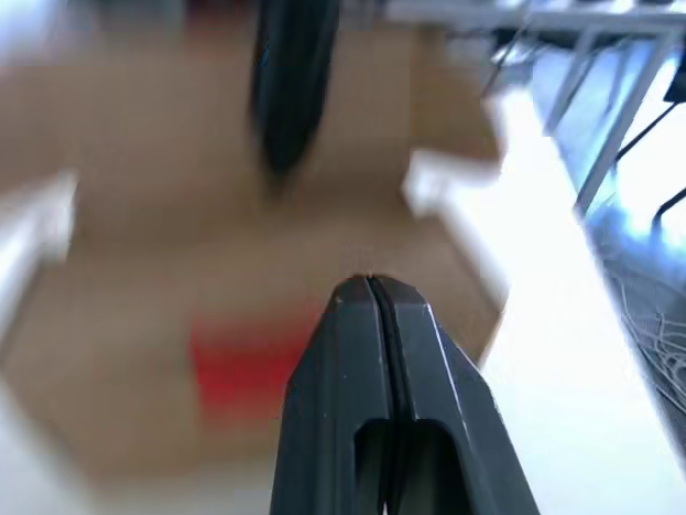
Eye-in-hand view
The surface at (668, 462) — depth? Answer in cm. roughly 20.2 cm
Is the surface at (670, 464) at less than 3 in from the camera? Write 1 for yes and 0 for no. 0
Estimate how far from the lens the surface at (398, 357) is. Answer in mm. roughly 65 mm
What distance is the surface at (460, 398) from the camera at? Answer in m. roughly 0.061 m
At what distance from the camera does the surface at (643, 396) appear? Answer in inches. roughly 9.1 in
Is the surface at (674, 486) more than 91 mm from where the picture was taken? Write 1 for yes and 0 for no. 1
